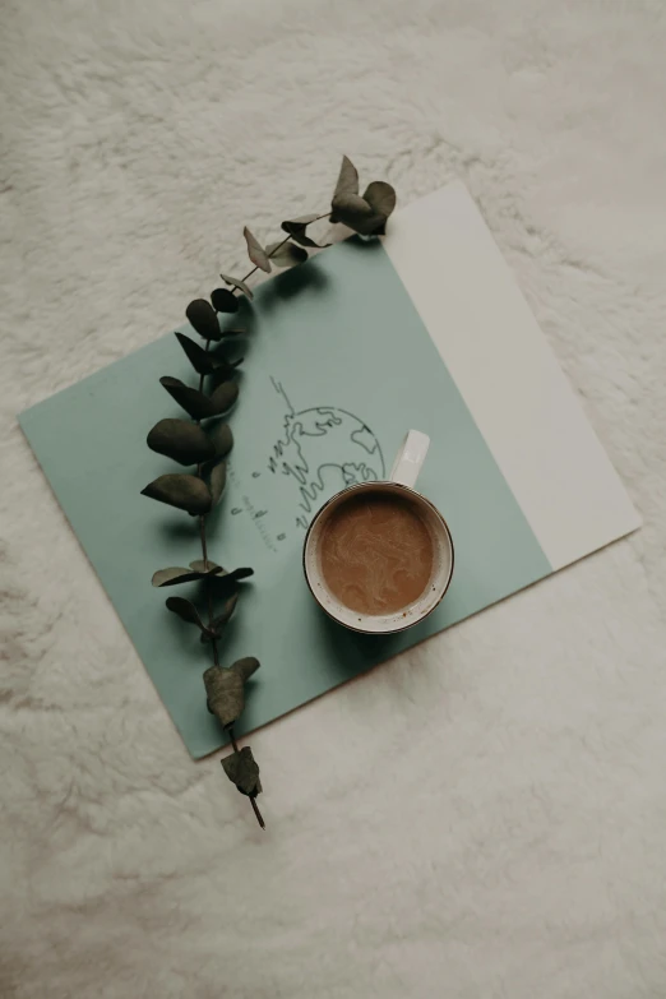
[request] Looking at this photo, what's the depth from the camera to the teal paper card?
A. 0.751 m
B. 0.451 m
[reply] A
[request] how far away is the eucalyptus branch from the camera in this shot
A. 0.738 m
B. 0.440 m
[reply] A
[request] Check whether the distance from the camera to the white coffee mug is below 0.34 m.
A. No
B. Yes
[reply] A
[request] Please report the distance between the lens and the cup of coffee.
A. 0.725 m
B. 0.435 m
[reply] A
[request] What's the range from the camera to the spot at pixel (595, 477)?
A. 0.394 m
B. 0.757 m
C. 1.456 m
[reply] B
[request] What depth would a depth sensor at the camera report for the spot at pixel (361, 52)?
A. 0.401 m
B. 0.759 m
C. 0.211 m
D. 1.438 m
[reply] B
